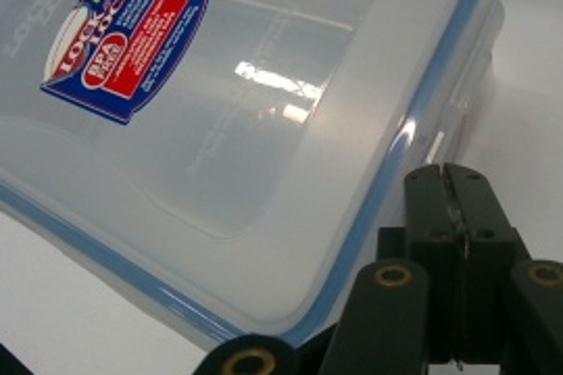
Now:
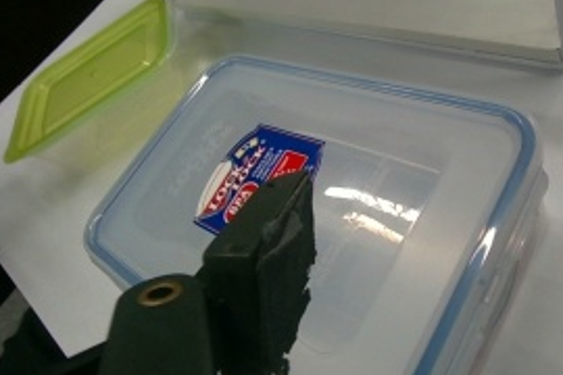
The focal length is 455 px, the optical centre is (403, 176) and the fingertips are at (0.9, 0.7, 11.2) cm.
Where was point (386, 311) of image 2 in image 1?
[297, 189]
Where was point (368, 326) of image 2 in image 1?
[276, 206]
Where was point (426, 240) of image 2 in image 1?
[341, 110]
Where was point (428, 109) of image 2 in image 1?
out of view
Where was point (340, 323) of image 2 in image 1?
[241, 204]
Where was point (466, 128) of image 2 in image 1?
out of view
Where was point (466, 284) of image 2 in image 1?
[390, 166]
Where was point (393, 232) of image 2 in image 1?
[295, 107]
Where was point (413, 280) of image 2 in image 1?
[326, 161]
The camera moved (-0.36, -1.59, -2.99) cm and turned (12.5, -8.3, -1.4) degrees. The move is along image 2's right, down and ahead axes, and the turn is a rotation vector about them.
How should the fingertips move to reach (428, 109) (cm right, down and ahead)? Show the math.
Match in image 1: out of view, so can't triangulate
Depth by eye ≈ 17.0 cm
Right of the camera = (x − centre x) × depth / focal length = (428 − 403) × 17.0 / 455 = 0.9 cm
Down from the camera = (y − centre y) × depth / focal length = (109 − 176) × 17.0 / 455 = -2.5 cm
From the fingertips = (right, down, depth) − fingertips = (0.9, -2.5, 17.0) − (0.9, 0.7, 11.2) = (0.0, -3.2, 5.8) cm
Between the fingers? no
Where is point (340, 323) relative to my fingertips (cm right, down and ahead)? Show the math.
Match in image 1: (241, 204)
Lens distortion: small
Corrected for the turn = (241, 204) rotated by (-12.5, 8.3, 1.4) degrees = (306, 300)
Disparity in x = 306 − 340 = -34 px
Pixels from centre = 306 − 403 = -97 px
Depth = (focal length × move right − pixels from centre × move ahead) / disparity = (455 × (-0.36) − (-97) × (-2.99)) / (-34) = (-163.8 − 290.03) / (-34) = -453.83 / (-34) = 13.3 cm
Right of the camera = (x − centre x) × depth / focal length = (340 − 403) × 13.3 / 455 = -1.8 cm
Down from the camera = (y − centre y) × depth / focal length = (323 − 176) × 13.3 / 455 = 4.3 cm
From the fingertips = (right, down, depth) − fingertips = (-1.8, 4.3, 13.3) − (0.9, 0.7, 11.2) = (-2.7, 3.6, 2.1) cm
Between the fingers? no
